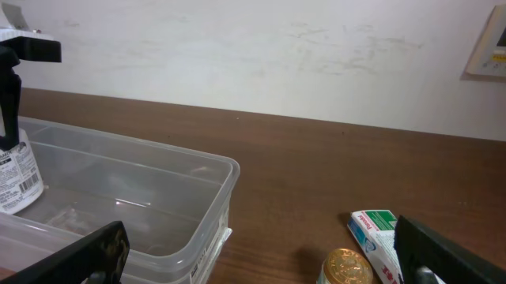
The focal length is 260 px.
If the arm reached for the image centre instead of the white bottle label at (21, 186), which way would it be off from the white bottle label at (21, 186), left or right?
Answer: right
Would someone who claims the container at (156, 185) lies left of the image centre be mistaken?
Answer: no
